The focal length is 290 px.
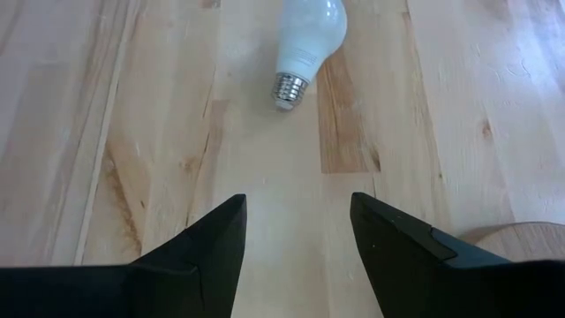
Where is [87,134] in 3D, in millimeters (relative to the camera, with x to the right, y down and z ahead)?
(-170, -19, 252)

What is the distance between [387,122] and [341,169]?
58mm

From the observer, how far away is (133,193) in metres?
0.231

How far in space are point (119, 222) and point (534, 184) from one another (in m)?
0.322

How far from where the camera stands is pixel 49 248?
0.220 metres

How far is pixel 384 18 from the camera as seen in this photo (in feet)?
0.909

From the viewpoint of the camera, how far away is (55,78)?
27.4cm

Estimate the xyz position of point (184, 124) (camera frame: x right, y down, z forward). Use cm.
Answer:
(-8.3, -2.8, 25.0)

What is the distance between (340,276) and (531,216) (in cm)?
14.9

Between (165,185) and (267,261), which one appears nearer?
(267,261)

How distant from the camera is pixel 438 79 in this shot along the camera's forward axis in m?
0.252

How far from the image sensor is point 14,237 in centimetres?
22.4

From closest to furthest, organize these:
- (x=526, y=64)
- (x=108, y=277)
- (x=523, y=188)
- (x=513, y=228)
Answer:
(x=108, y=277) → (x=513, y=228) → (x=523, y=188) → (x=526, y=64)

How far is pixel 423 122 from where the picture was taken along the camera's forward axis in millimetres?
239

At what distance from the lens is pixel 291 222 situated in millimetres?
217

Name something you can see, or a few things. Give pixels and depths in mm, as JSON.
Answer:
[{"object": "tabletop", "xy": [441, 132], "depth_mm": 235}, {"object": "bulb", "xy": [307, 40], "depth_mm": 219}]

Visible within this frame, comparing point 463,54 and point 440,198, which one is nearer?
point 440,198

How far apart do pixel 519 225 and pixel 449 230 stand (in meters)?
0.042
